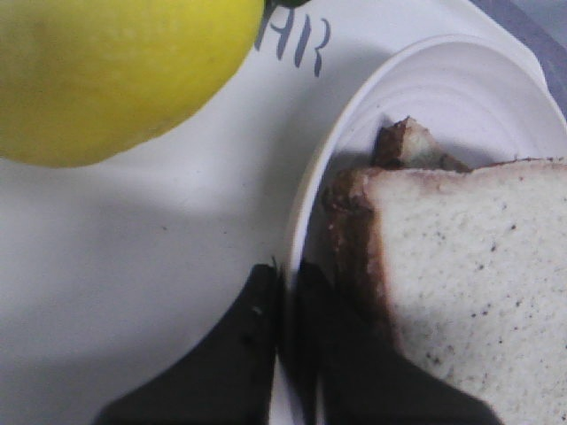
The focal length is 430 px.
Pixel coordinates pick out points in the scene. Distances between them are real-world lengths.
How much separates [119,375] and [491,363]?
0.113m

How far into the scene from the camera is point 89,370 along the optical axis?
12.6 centimetres

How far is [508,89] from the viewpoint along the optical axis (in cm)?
18.0

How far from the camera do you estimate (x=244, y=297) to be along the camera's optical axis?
101 mm

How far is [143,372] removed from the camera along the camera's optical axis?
0.444 feet

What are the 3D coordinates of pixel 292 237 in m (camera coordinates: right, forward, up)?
(0.002, 0.116, -0.012)

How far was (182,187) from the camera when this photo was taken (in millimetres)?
151

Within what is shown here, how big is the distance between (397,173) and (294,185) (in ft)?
0.220

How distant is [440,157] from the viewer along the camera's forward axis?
16.3cm

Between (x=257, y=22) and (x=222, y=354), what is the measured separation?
2.99 inches

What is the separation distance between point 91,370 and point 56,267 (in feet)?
0.103

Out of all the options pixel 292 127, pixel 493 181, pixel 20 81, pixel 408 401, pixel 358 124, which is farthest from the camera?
pixel 292 127

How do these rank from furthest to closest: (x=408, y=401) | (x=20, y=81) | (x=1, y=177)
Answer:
(x=1, y=177)
(x=20, y=81)
(x=408, y=401)

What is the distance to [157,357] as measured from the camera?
13.9 centimetres

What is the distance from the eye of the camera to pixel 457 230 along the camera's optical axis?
0.131m

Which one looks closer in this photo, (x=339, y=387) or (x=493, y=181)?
(x=339, y=387)

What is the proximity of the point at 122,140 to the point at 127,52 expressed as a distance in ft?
0.075

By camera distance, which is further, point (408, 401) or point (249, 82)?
point (249, 82)

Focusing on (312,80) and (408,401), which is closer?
(408,401)

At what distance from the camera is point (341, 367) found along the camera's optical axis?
0.071m

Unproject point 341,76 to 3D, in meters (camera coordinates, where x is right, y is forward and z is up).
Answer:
(0.028, 0.214, 0.057)

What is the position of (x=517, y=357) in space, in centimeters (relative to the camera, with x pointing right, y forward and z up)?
(7.4, 14.0, -5.2)

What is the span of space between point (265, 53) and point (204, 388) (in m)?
0.149
